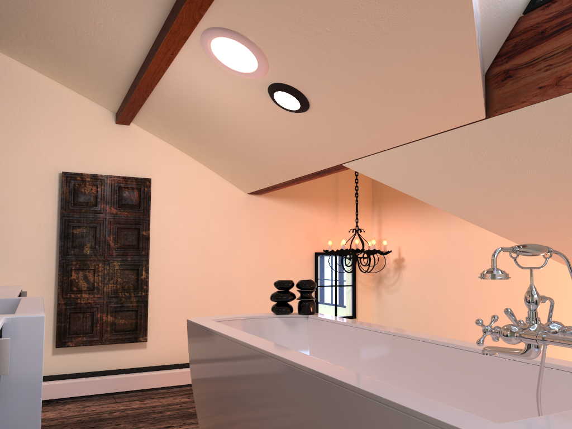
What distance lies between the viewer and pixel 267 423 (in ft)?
5.70

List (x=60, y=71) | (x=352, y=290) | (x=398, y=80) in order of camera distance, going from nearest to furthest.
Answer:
(x=398, y=80), (x=60, y=71), (x=352, y=290)

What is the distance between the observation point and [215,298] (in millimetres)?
4162

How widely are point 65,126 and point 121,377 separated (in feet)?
6.27

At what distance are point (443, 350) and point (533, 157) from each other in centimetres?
85

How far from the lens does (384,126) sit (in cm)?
242

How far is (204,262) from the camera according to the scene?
4.13m

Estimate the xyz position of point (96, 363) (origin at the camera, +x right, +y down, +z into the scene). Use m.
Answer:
(-1.43, 0.97, 3.74)

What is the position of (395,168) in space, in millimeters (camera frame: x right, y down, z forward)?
(586, -349, 2643)

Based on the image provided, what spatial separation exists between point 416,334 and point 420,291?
2238 mm

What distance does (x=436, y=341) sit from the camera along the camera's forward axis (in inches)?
77.9

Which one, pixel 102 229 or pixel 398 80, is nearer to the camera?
pixel 398 80

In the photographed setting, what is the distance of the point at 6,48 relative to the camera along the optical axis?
3.47m

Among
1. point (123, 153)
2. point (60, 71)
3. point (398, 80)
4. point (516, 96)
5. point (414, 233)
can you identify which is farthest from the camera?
point (414, 233)

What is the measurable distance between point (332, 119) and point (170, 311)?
2.20 meters

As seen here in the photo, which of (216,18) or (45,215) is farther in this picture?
(45,215)

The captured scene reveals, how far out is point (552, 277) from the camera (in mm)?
3184

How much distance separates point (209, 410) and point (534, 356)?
157 centimetres

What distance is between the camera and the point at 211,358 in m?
2.28

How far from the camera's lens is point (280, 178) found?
3.65 m

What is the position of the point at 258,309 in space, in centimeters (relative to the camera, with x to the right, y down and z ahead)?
(-24, 66, 433)

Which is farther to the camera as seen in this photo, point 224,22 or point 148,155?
point 148,155

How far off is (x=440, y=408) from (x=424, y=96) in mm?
1422
